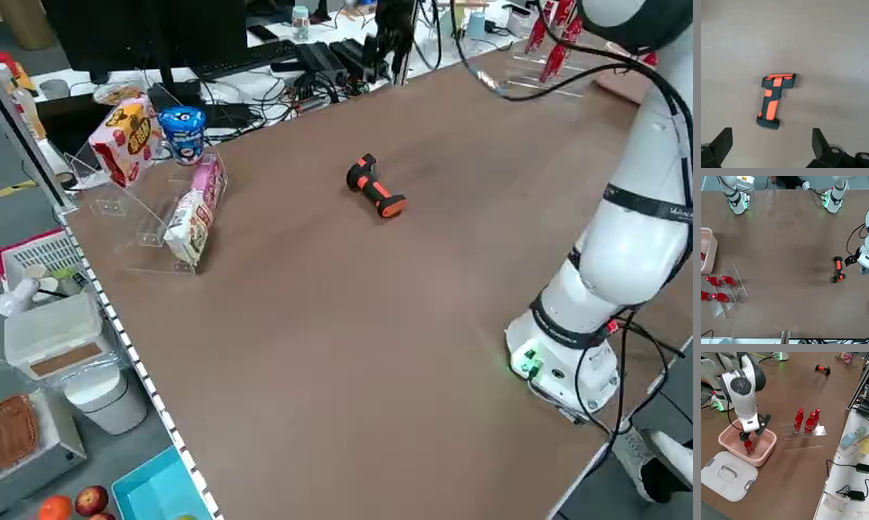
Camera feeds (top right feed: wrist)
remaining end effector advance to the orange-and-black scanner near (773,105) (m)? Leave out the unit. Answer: 0.278
